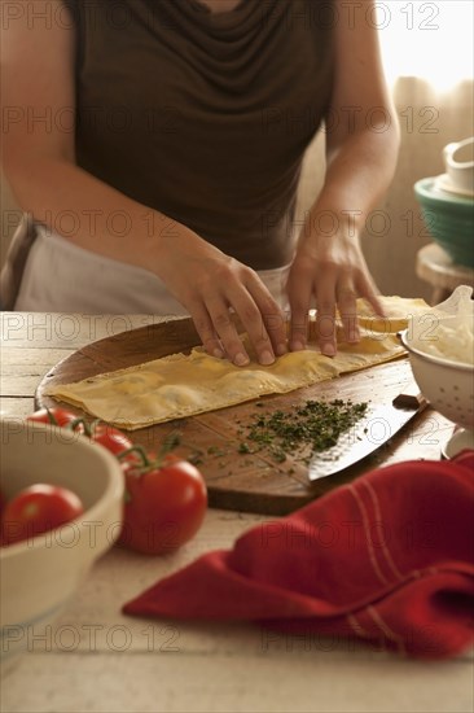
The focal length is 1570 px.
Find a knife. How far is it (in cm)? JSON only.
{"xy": [367, 434], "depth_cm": 144.2}
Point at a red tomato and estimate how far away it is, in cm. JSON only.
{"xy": [162, 504], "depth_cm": 123.2}
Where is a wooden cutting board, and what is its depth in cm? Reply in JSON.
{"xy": [227, 424], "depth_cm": 148.7}
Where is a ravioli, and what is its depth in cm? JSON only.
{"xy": [211, 383], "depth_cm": 158.1}
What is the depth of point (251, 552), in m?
1.19
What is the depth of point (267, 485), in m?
1.35
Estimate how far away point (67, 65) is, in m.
1.93
